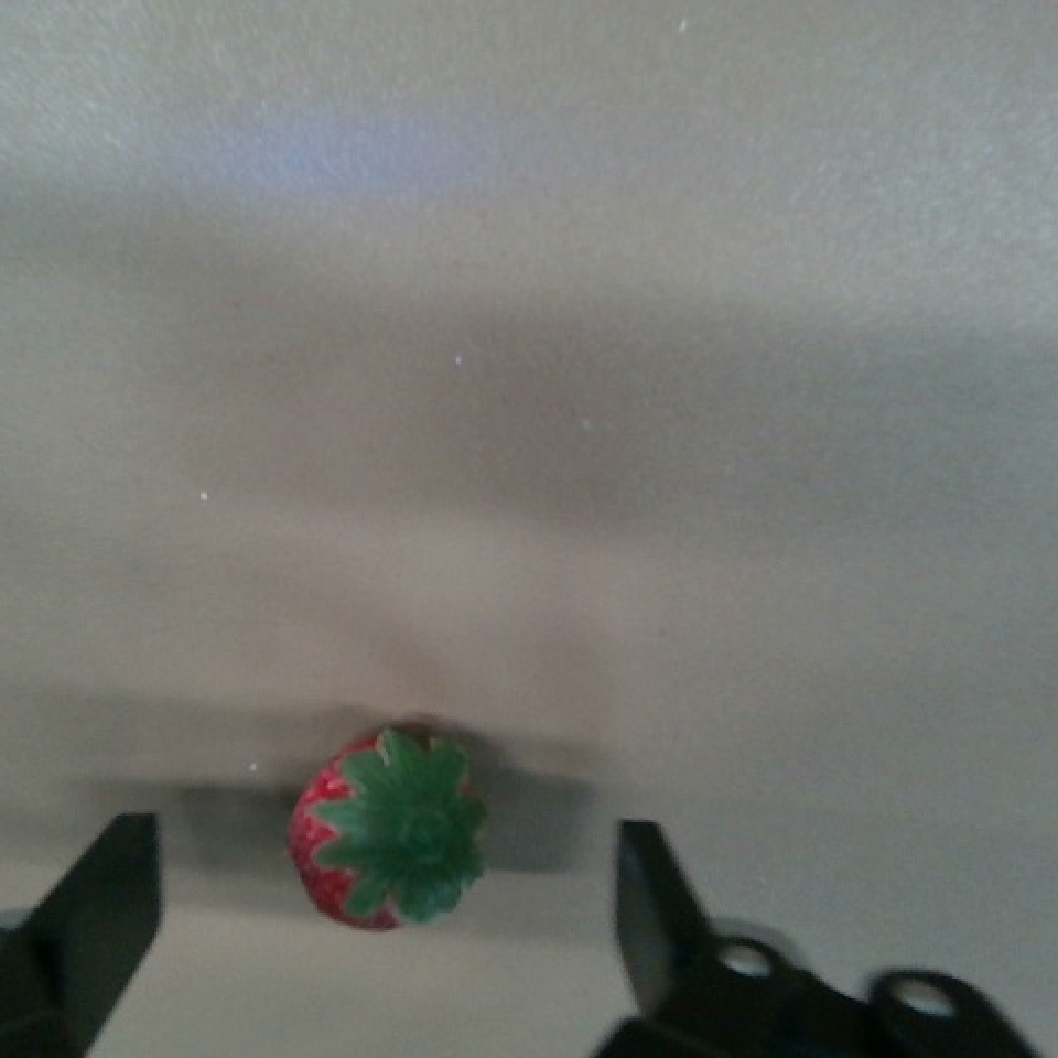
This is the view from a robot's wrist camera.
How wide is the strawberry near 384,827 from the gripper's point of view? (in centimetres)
3.1
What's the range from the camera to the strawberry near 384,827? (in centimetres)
13.9
